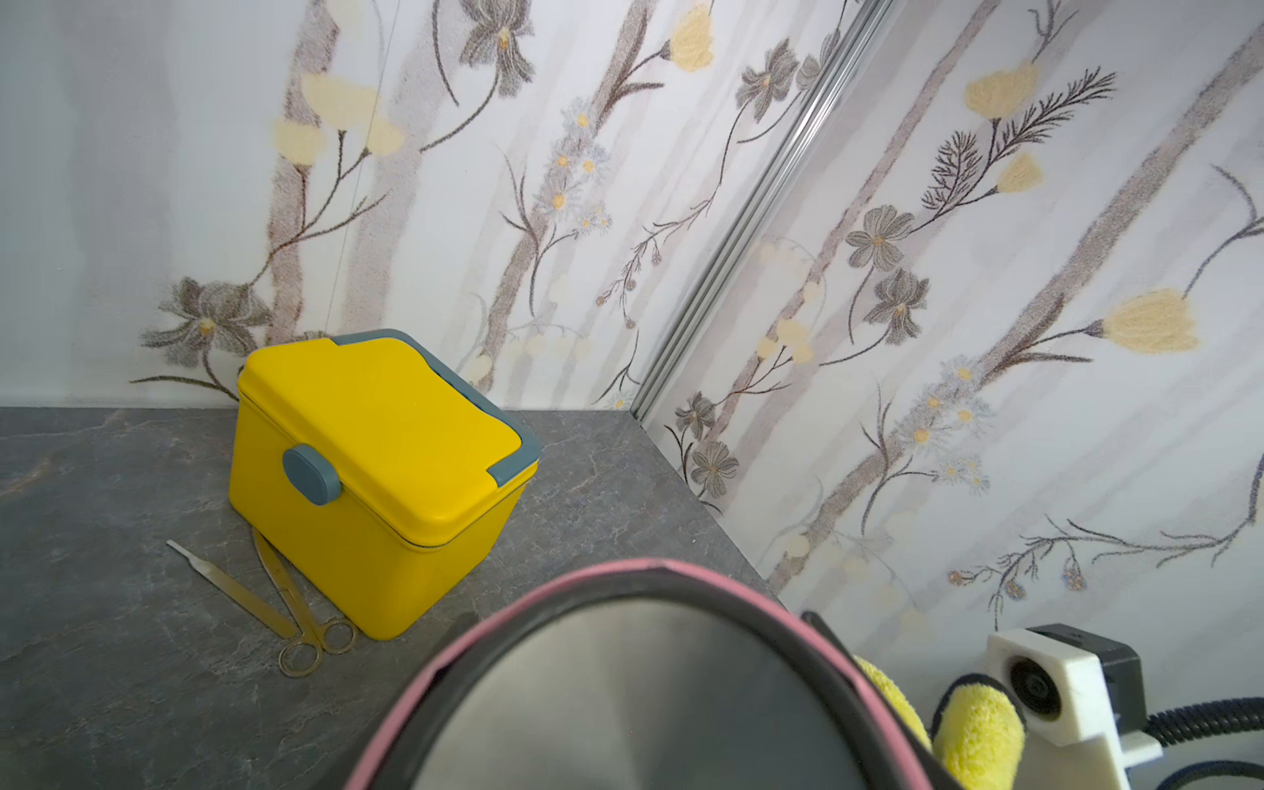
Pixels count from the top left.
Tell me if the lid located at [362, 396] is wider than 500mm. (yes/no) -> no
